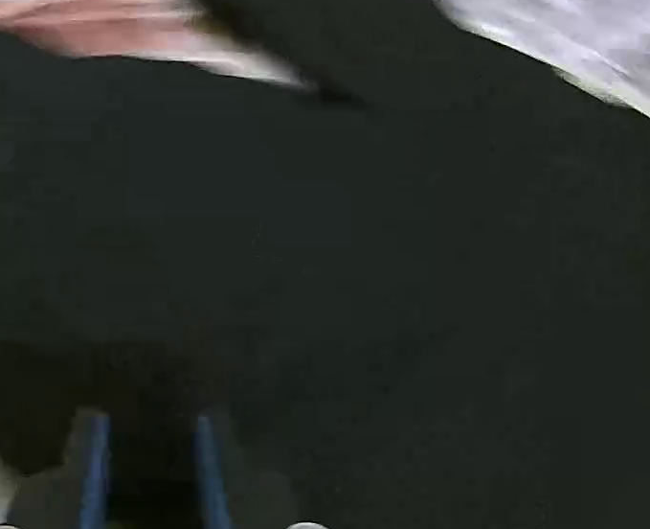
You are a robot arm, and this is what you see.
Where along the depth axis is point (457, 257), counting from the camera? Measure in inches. 9 in
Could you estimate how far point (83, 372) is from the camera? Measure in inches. 6 in
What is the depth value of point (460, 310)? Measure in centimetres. 21 cm
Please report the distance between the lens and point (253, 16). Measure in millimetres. 329 mm
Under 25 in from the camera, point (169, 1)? yes
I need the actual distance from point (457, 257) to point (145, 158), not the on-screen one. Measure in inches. 5 in
